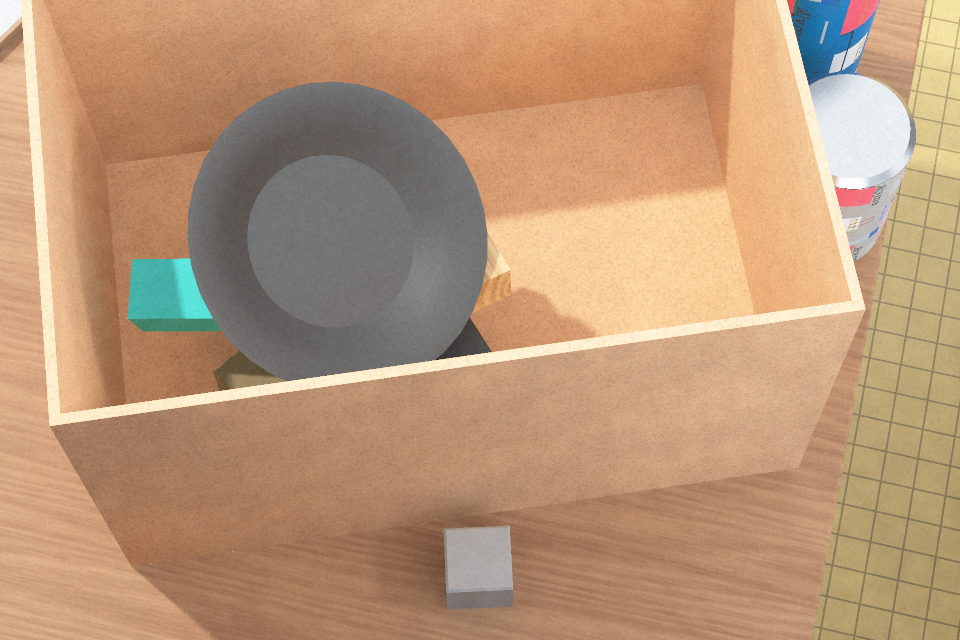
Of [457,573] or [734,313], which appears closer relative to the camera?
[457,573]

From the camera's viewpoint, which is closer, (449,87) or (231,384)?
(231,384)

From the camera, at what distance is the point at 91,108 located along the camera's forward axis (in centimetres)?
112.9

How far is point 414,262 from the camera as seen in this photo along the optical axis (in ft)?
3.373

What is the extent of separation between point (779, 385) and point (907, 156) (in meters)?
0.171

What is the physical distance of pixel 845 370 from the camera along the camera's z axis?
1.135 metres

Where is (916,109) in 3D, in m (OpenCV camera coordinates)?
(0.454, -0.219, 2.030)

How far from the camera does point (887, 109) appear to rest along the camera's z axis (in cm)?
108.0

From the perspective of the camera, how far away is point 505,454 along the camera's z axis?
101.6 centimetres

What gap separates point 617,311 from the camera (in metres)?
1.148

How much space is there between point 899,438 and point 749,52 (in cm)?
90.2

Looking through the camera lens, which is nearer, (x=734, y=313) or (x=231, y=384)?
(x=231, y=384)

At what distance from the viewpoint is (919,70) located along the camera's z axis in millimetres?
2049

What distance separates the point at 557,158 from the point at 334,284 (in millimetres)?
231

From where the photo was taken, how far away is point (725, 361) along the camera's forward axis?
0.944m

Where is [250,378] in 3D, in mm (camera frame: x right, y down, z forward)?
(-126, 32, 1071)

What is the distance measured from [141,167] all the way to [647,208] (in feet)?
1.011
